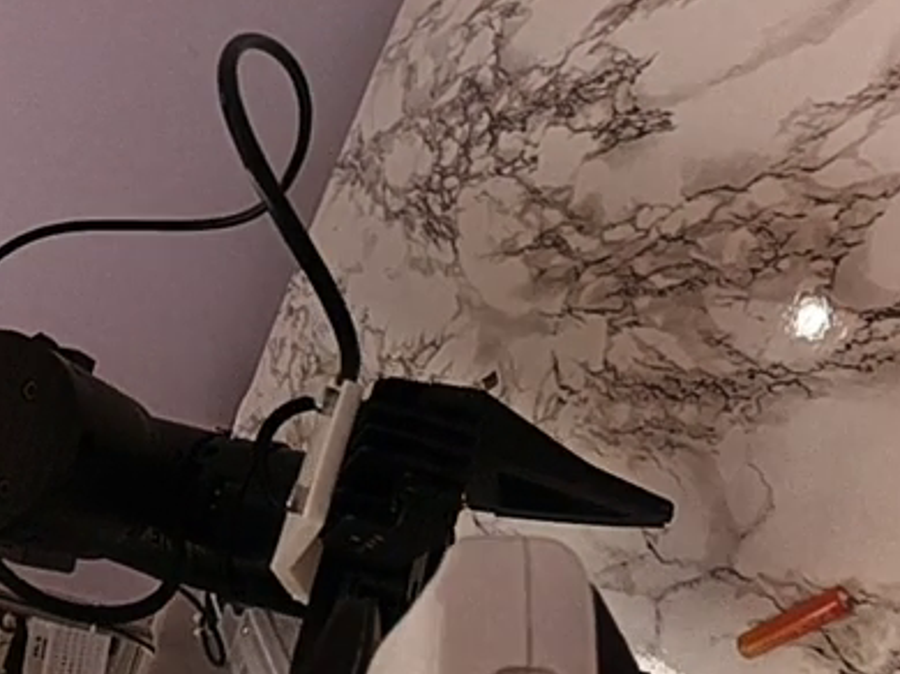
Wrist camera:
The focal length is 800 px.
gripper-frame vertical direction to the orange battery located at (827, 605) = Down
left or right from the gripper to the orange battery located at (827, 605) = Right
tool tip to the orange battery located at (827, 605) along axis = 0.076 m
